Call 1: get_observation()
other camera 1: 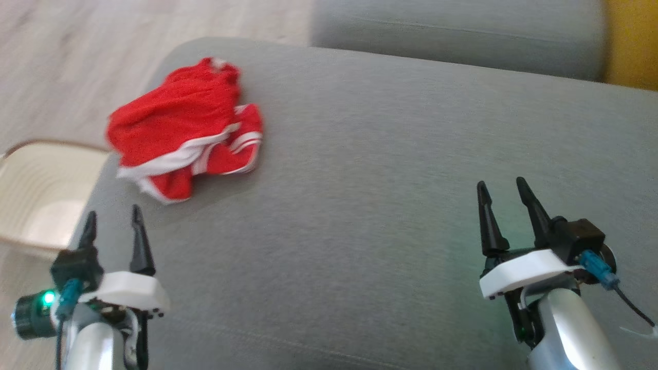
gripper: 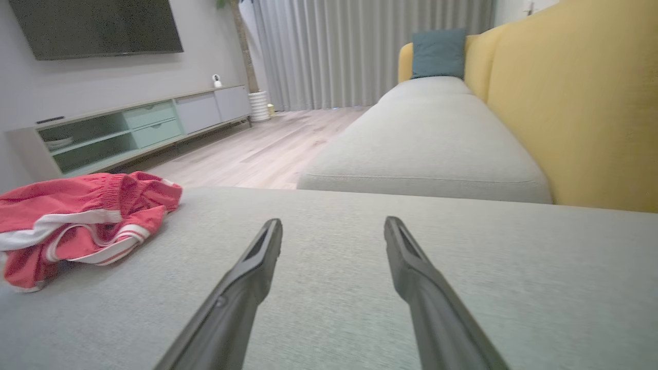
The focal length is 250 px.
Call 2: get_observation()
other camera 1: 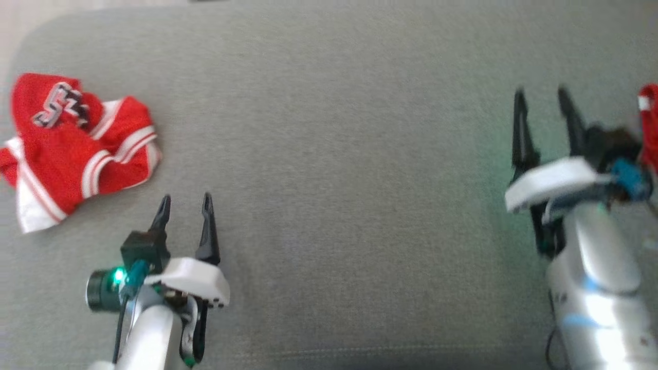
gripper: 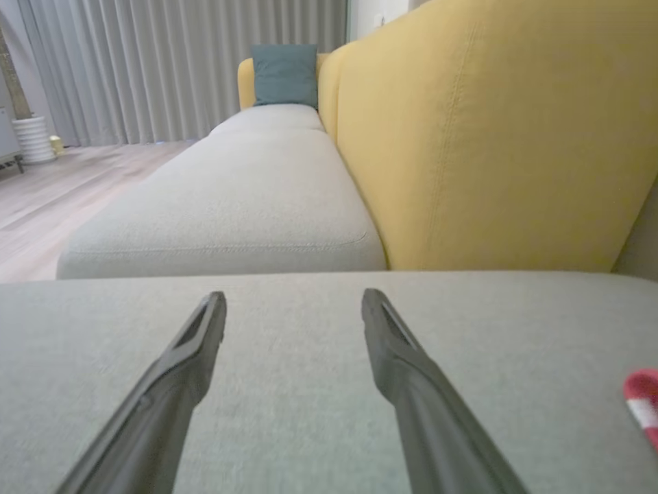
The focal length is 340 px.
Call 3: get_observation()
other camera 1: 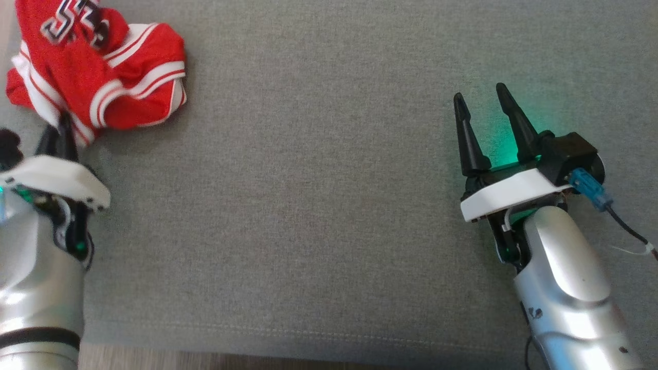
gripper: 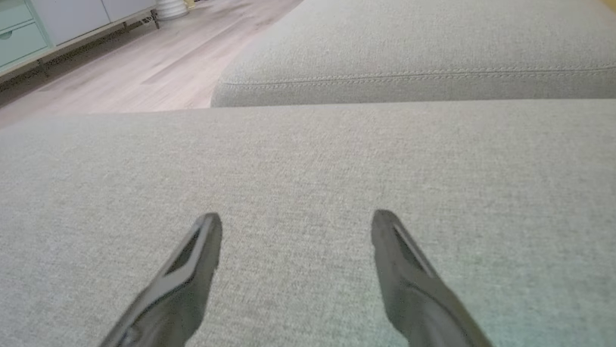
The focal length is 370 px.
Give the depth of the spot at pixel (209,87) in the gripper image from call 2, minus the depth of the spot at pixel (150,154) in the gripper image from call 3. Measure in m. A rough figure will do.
3.0
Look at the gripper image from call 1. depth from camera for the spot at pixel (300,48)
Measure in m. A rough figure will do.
3.5
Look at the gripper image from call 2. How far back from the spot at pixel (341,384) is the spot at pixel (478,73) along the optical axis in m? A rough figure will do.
0.2
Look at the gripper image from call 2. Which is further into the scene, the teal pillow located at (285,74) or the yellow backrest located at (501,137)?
teal pillow
